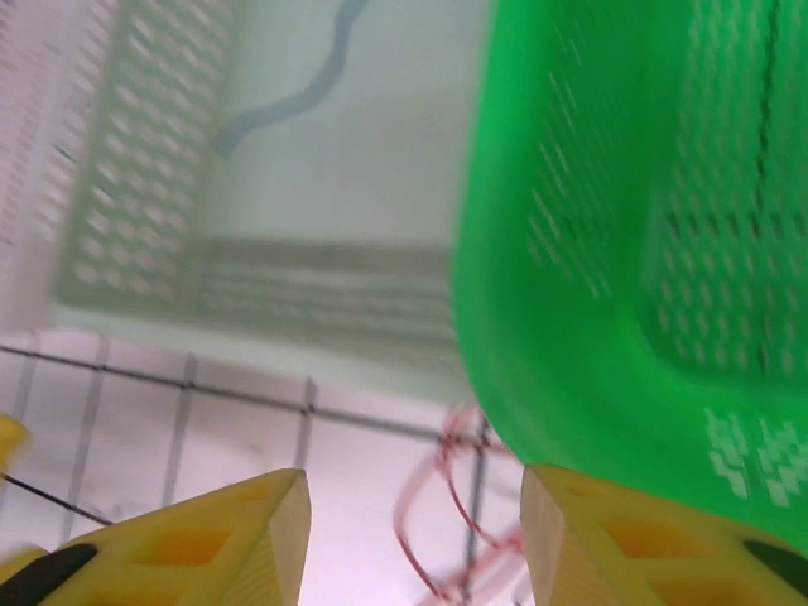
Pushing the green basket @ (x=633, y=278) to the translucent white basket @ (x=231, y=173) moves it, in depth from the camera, farther
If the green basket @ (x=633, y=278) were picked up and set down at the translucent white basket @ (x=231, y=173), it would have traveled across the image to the left.
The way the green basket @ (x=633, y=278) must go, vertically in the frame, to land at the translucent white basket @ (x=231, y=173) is up.
